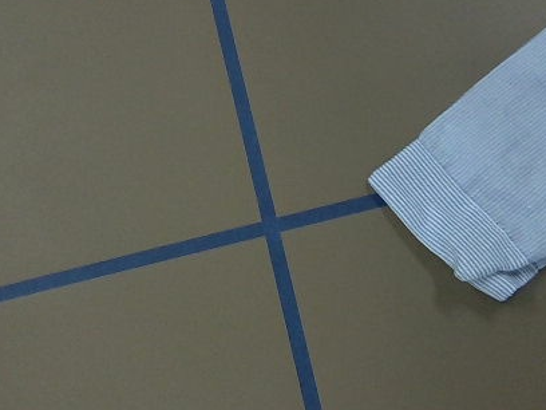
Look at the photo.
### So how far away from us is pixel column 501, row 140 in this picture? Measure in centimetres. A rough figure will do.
39 centimetres

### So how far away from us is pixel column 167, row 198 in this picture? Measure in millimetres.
416 millimetres

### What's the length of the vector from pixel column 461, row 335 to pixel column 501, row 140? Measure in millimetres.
126 millimetres

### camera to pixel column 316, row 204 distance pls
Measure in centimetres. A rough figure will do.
41 centimetres

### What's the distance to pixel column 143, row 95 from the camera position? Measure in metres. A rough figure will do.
0.43 metres

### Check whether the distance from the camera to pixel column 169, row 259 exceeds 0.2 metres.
Yep

